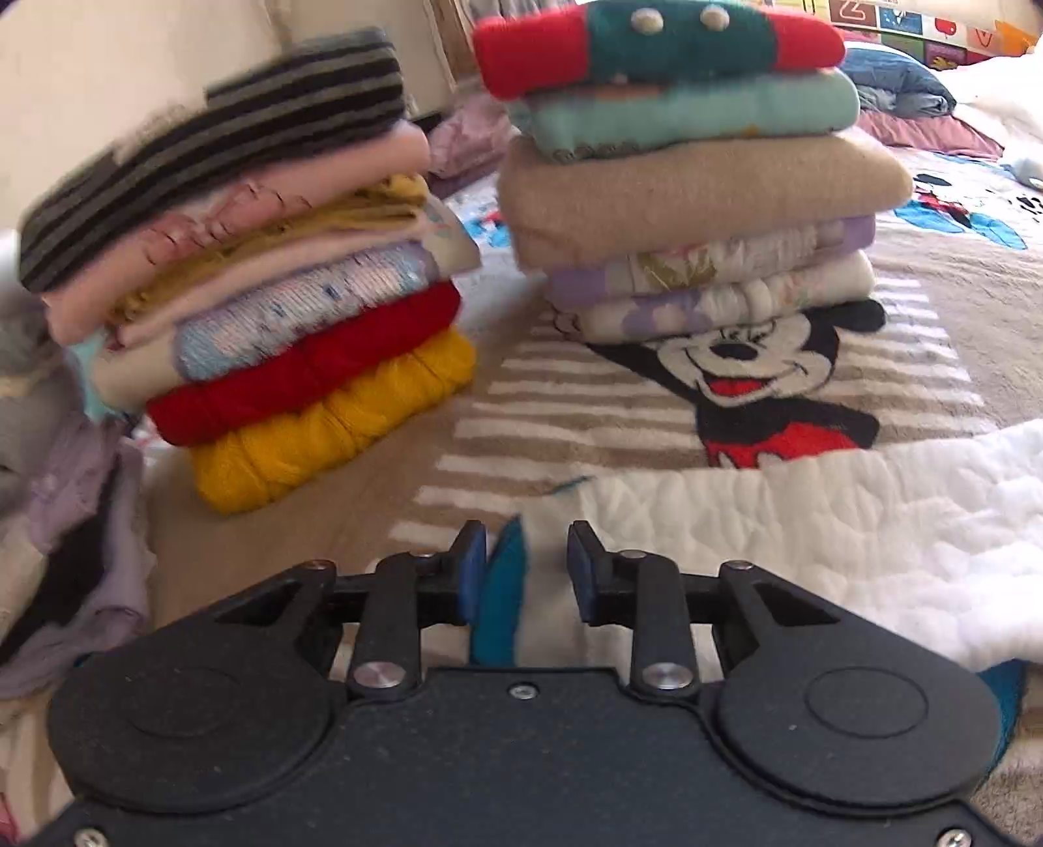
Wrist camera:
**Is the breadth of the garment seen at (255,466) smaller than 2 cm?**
no

